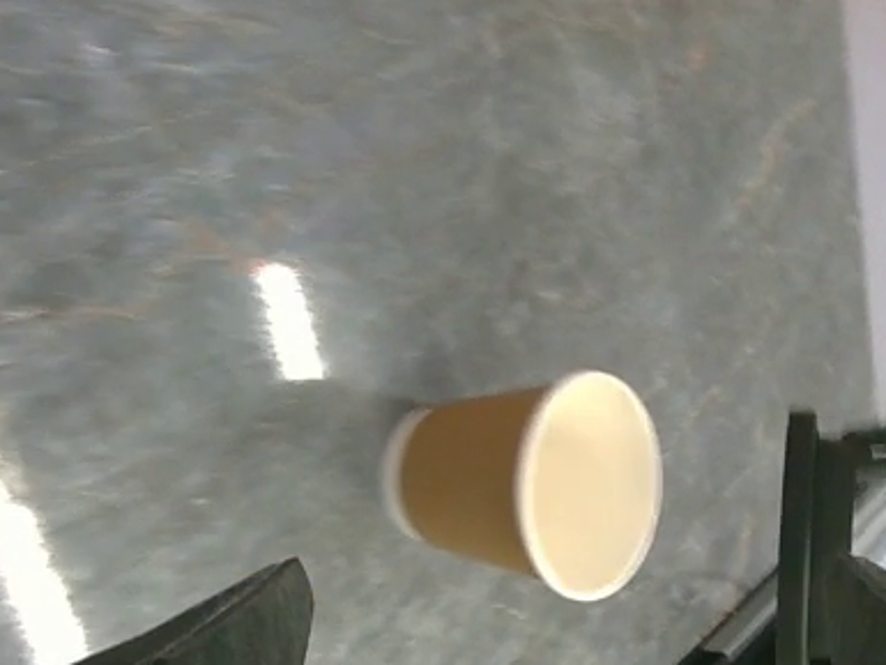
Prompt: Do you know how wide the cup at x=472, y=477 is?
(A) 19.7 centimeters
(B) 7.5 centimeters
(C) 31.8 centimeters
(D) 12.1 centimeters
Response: (B) 7.5 centimeters

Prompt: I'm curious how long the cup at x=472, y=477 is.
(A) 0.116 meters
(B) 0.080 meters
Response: (A) 0.116 meters

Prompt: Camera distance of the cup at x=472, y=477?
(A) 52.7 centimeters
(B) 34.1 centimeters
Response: (B) 34.1 centimeters

